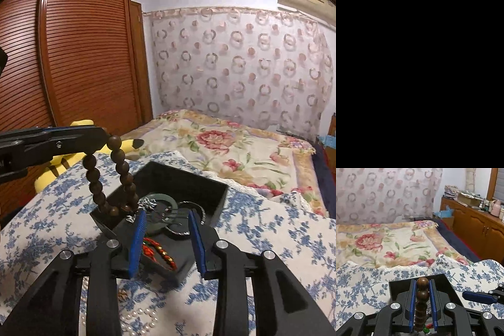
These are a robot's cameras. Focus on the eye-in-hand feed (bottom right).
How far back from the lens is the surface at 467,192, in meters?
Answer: Approximately 1.638 meters.
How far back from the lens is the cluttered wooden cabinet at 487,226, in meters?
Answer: Approximately 1.333 meters.
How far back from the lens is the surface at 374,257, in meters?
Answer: Approximately 0.804 meters.
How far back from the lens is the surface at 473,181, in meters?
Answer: Approximately 1.704 meters.
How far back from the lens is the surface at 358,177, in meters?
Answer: Approximately 1.385 meters.
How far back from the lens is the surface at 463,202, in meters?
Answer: Approximately 1.677 meters.
